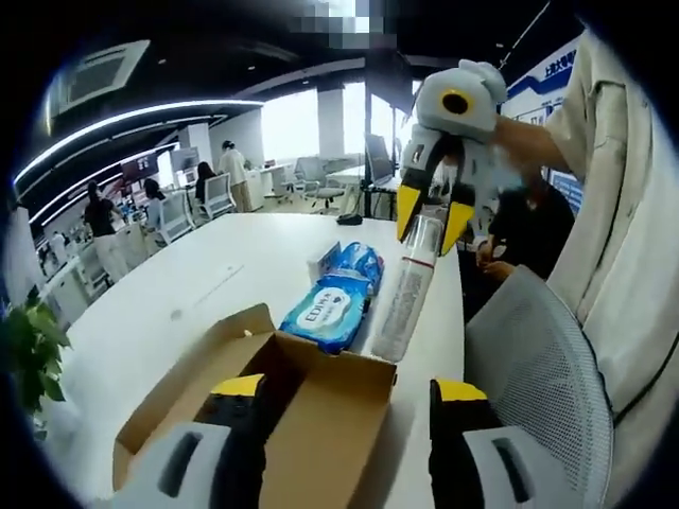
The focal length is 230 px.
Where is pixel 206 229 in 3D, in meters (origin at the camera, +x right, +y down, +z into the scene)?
(-0.705, -0.231, 0.921)

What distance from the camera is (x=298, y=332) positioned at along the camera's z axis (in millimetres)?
332

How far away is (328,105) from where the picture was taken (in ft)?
11.456

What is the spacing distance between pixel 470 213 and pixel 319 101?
15.901 ft

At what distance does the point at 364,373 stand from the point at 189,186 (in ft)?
11.944

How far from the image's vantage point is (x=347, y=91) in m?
3.255

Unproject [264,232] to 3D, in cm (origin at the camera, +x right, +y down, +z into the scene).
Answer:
(-32.4, -16.7, 80.0)

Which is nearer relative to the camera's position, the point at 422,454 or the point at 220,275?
the point at 422,454

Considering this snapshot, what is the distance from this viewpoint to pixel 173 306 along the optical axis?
43.6 cm

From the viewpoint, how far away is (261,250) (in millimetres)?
663

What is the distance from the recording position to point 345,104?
3.422 m

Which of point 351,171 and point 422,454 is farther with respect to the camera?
point 351,171

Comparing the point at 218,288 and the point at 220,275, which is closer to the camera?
the point at 218,288

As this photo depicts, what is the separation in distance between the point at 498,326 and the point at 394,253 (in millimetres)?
364

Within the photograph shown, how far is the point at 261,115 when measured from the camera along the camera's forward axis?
378.1 cm

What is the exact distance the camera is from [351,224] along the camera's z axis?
81.5 centimetres

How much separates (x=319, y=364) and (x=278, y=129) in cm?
512.4

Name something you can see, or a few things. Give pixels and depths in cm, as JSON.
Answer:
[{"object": "blue wipes pack", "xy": [328, 312], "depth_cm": 36.1}]
